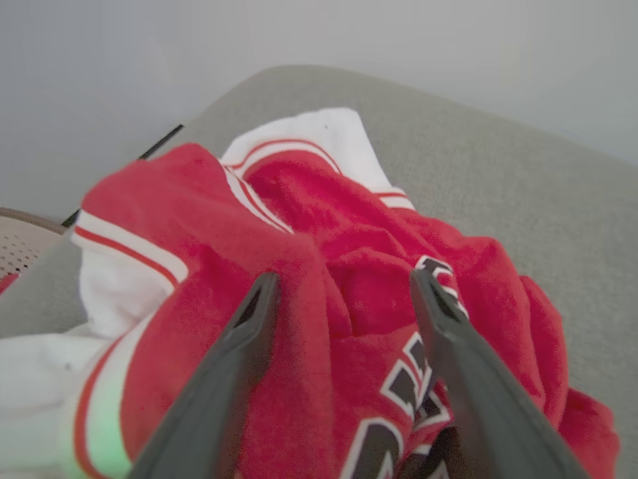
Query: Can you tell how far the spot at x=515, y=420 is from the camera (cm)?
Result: 5.4
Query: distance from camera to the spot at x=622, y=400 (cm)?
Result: 14.3
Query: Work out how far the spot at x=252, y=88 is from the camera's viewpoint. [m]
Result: 0.331
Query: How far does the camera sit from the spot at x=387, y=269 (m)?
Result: 0.147
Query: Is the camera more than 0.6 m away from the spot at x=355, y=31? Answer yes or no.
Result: no
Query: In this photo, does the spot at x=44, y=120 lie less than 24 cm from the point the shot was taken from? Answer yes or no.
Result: no
